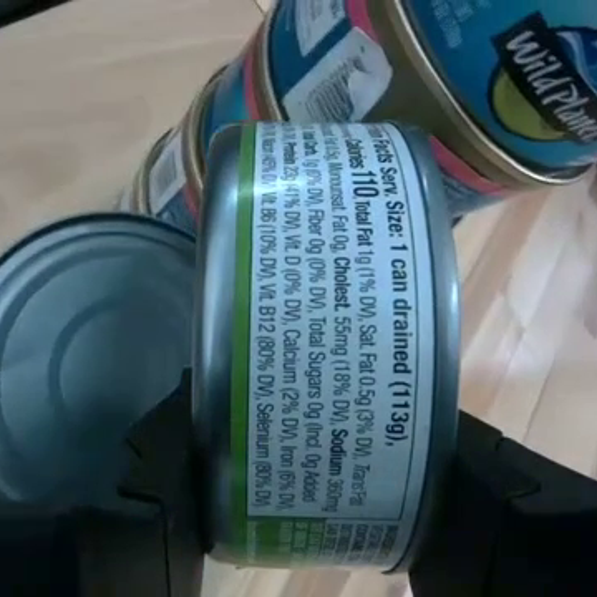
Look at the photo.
Query: What's the real length of the green-labelled tin seen at <327, 339>, longest dimension?
Result: 7.0 cm.
Query: How wide do my fingers need to spread to hold the green-labelled tin seen at <327, 339>?
Result: 3.6 cm.
Query: Camera distance of the green-labelled tin seen at <327, 339>?
Result: 7.1 cm.
